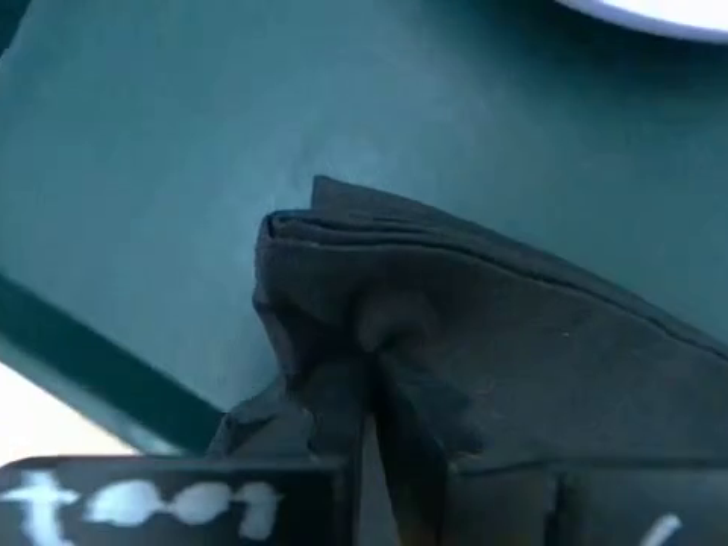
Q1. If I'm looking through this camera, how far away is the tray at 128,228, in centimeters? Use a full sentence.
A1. The estimated depth of the tray at 128,228 from the camera is 18.9 cm.

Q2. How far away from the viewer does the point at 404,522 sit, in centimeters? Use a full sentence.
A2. The depth at the point at 404,522 is 8.1 cm.

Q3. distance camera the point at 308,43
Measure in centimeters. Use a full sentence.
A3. The z-distance from the camera to the point at 308,43 is 18.9 cm.

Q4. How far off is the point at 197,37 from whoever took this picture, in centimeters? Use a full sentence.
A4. The point at 197,37 appears at a camera distance of 19.2 cm.

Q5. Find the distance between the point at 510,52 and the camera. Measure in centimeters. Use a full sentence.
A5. Measured from the camera, the point at 510,52 is 18.3 cm away.

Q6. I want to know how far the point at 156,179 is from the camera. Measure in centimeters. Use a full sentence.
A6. From where the picture was taken, the point at 156,179 is about 19.0 cm away.

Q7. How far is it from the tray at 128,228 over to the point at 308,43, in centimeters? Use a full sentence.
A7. The estimated distance from the point at 308,43 to the tray at 128,228 is 10.1 cm.

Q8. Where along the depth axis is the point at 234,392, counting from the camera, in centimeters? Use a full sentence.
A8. In this image, the depth of the point at 234,392 is roughly 18.3 cm.

